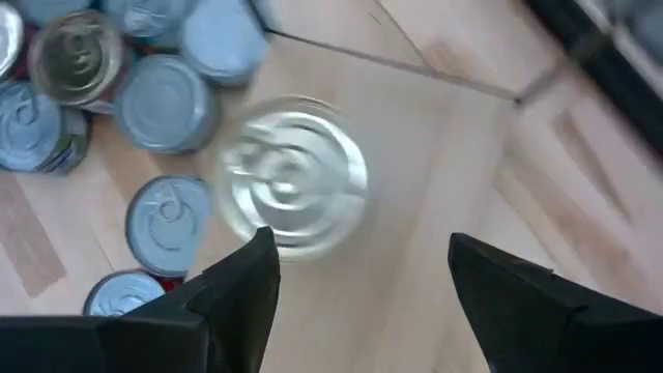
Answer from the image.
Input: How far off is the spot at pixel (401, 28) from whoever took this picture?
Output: 30.2 centimeters
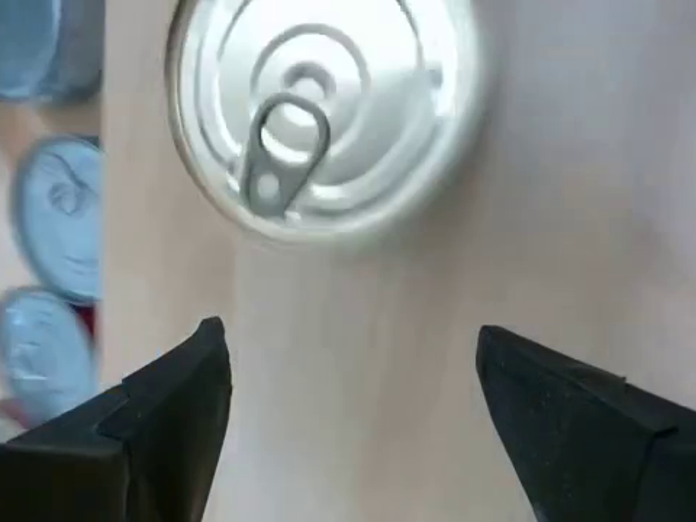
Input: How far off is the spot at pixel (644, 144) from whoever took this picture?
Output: 13.6 centimeters
